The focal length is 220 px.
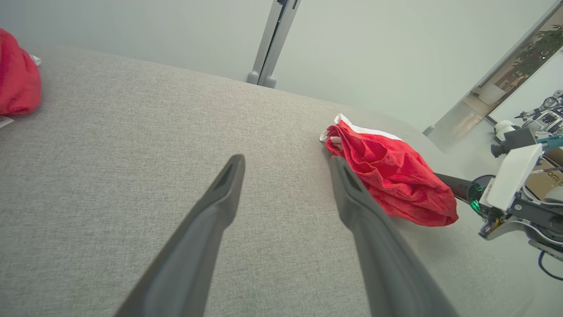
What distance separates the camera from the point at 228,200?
8.0 cm

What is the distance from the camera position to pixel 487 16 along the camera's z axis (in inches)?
31.15

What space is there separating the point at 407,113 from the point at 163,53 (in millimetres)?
1115

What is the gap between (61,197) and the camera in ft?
0.55

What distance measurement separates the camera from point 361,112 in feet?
1.82

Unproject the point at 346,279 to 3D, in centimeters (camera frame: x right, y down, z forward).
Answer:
(6.7, 13.3, 21.7)

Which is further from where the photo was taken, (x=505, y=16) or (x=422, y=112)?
(x=422, y=112)

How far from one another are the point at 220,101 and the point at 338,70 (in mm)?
645

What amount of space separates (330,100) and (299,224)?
78.9 centimetres

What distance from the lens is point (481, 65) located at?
96.2 cm

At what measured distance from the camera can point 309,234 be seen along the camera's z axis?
0.23m

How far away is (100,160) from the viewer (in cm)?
19.9

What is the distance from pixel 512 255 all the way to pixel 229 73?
868mm

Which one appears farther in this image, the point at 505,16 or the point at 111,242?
the point at 505,16

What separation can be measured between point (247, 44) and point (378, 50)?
494mm

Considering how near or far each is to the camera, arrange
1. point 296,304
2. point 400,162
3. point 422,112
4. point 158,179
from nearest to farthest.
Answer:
point 296,304
point 158,179
point 400,162
point 422,112

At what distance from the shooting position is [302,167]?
299 millimetres

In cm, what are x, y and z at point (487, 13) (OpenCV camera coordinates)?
(79.6, -53.2, 78.1)

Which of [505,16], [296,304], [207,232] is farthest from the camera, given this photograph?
[505,16]

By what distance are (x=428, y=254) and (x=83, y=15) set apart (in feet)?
3.00

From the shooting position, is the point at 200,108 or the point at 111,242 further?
the point at 200,108

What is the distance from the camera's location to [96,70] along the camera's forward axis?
0.943 ft

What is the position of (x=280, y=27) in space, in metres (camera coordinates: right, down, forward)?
(-0.003, -0.397, 0.688)
